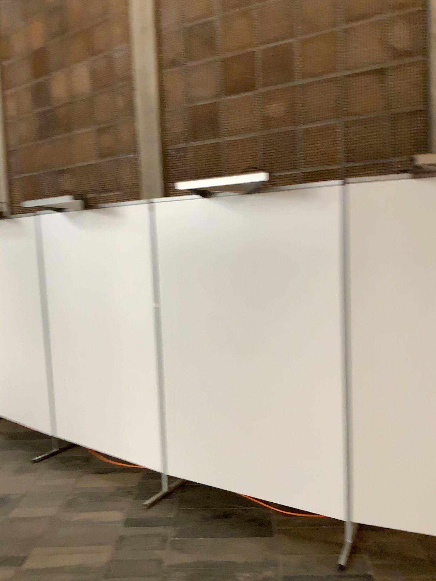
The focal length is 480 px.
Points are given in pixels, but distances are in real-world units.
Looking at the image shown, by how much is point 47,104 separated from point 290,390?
3.09 metres

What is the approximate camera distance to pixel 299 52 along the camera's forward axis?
9.23ft

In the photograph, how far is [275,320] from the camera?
107 inches

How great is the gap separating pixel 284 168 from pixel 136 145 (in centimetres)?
117

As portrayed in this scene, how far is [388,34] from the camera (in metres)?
2.57

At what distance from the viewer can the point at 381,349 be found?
2.46 m

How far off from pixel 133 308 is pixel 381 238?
1.66 metres

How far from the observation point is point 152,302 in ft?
10.3

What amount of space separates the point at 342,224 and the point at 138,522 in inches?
82.9

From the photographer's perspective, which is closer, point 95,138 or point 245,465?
point 245,465

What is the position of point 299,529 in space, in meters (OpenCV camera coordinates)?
(0.47, 1.40, 2.76)

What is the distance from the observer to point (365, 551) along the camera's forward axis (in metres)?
2.56

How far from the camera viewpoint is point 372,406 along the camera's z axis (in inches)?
98.8

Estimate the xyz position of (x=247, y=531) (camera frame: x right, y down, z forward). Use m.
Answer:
(0.17, 1.41, 2.76)

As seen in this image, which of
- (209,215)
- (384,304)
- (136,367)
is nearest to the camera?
(384,304)

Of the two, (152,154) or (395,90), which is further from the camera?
(152,154)

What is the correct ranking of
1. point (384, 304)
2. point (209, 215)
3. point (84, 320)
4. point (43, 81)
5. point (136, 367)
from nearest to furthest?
point (384, 304), point (209, 215), point (136, 367), point (84, 320), point (43, 81)

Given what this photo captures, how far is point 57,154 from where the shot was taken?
404 centimetres

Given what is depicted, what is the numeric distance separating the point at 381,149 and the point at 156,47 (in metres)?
1.71

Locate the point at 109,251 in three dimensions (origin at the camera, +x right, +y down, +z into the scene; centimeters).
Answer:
(-75, -22, 335)

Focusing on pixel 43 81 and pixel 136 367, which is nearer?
pixel 136 367

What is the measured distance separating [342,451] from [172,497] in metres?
1.24

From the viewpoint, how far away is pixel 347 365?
253 centimetres
